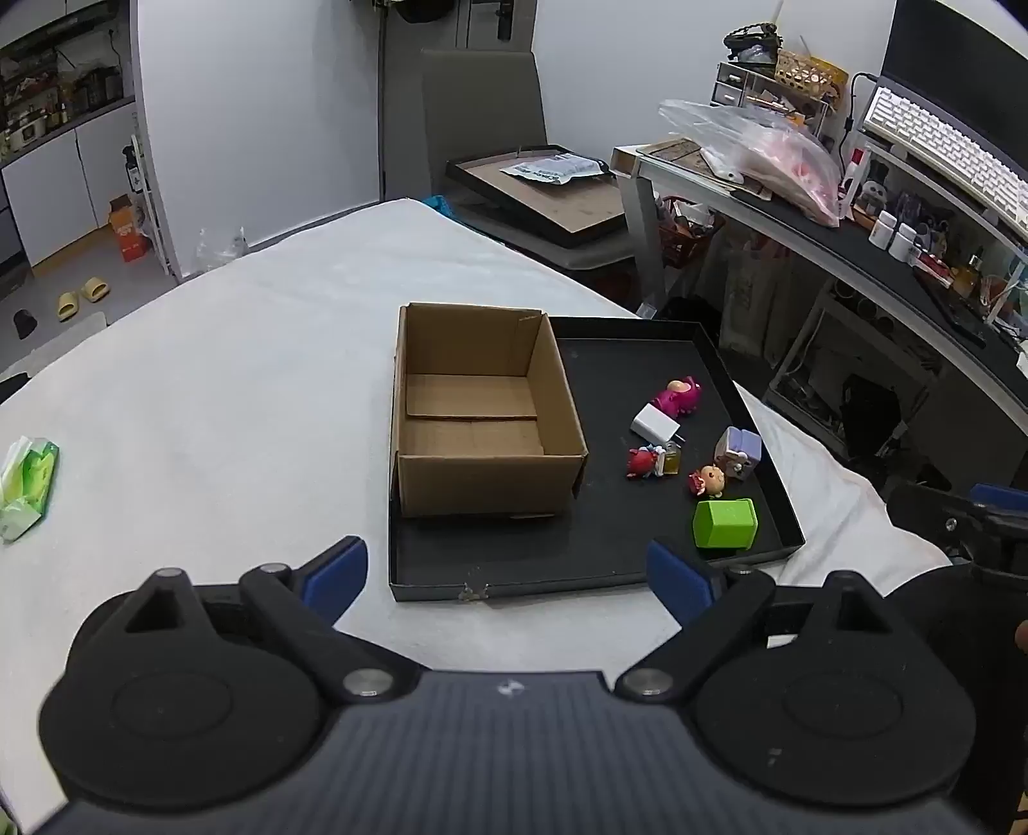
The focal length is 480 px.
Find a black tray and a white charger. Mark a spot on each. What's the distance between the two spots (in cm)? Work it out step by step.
Black tray: pixel (619, 363), depth ≈ 57.4 cm
White charger: pixel (651, 421), depth ≈ 49.3 cm
Offset across the image ≈ 7.4 cm
Depth offset = 57.4 − 49.3 = 8.1 cm
Total distance = √(offset across the image² + depth offset²) = √(7.4² + 8.1²) = 11.0 cm
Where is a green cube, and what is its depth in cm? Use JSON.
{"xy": [726, 523], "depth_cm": 38.9}
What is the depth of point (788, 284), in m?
0.744
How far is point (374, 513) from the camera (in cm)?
41.0
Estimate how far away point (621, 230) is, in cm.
90.8
